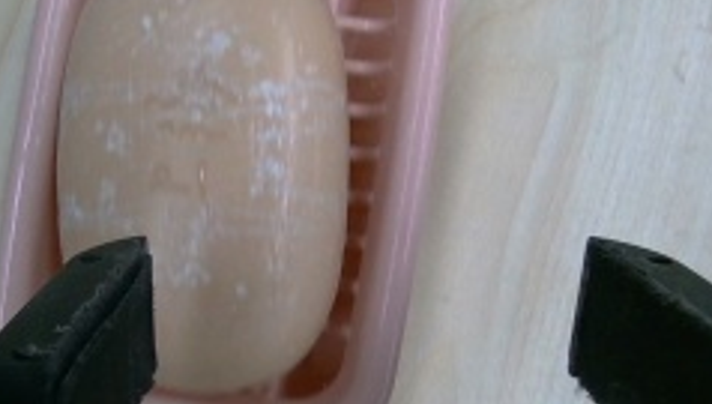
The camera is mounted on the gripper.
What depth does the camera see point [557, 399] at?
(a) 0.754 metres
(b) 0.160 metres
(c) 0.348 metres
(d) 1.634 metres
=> b
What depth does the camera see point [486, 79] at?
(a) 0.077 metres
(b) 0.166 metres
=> b
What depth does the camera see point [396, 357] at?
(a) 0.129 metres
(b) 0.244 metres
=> a
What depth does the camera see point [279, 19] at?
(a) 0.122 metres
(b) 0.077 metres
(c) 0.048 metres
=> a
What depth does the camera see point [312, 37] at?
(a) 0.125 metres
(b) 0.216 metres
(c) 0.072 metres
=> a
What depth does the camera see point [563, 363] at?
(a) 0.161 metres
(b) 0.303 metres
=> a
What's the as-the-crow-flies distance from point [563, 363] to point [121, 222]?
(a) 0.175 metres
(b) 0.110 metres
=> b
